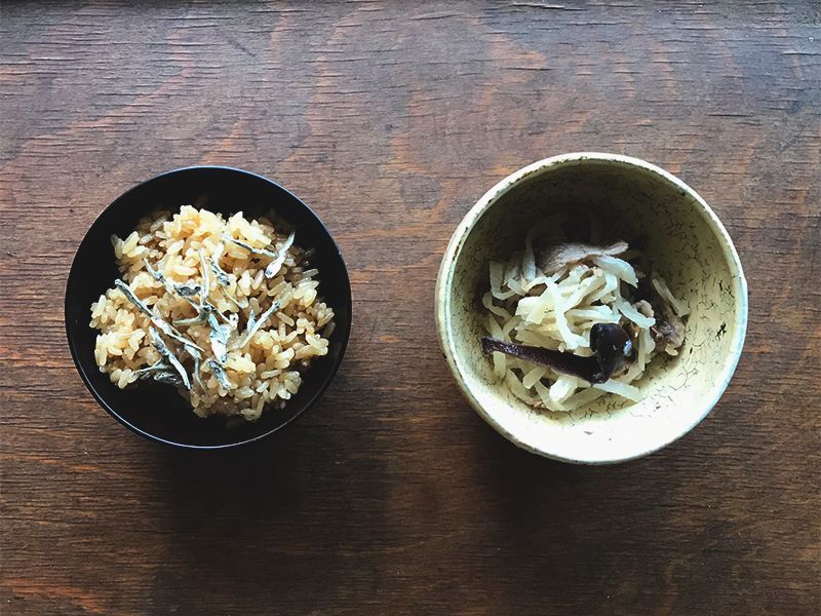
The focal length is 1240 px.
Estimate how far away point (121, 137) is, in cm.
57.3
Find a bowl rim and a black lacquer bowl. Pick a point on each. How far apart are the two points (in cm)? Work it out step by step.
Bowl rim: at (542, 169), depth ≈ 50.6 cm
Black lacquer bowl: at (103, 271), depth ≈ 53.1 cm
Gap across the image ≈ 18.9 cm
Depth gap = 53.1 - 50.6 = 2.5 cm
Straight-line distance = √(gap across the image² + depth gap²) = √(18.9² + 2.5²) = 19.1 cm
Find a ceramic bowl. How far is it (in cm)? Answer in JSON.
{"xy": [672, 257], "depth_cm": 54.0}
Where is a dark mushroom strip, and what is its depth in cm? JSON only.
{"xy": [570, 362], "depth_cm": 52.9}
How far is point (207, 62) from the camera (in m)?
0.575
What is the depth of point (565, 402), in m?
0.532
